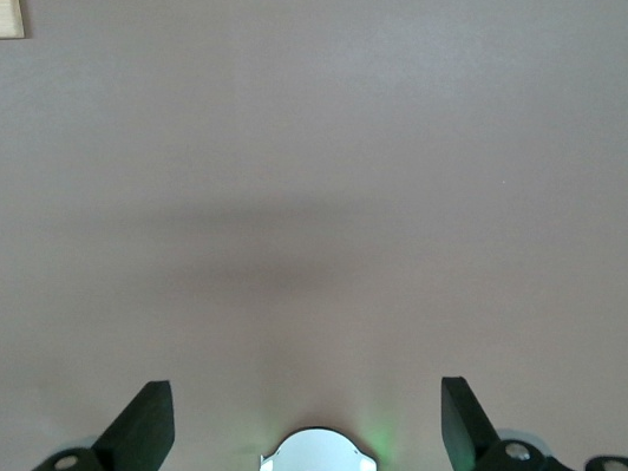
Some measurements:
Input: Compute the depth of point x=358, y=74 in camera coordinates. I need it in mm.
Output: approximately 602 millimetres
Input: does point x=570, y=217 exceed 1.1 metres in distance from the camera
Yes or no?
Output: no
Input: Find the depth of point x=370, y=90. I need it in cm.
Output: approximately 61 centimetres
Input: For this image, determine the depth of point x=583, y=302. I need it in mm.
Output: approximately 656 millimetres
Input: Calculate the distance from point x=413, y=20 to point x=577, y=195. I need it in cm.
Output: approximately 33 centimetres
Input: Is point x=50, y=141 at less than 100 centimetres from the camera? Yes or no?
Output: yes
